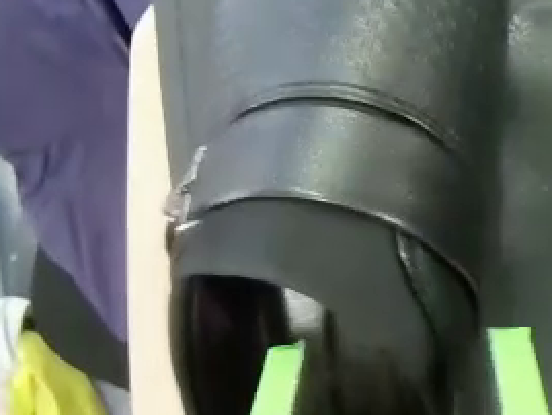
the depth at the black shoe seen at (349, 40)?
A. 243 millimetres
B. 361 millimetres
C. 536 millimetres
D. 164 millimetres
D
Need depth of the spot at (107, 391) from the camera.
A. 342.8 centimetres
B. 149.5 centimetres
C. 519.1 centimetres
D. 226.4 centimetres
B
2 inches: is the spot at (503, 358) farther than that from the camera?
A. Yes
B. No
A
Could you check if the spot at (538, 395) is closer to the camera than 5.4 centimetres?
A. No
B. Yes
A
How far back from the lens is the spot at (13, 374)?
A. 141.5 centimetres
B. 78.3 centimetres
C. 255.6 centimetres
A
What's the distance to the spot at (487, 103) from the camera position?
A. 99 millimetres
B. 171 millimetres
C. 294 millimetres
B
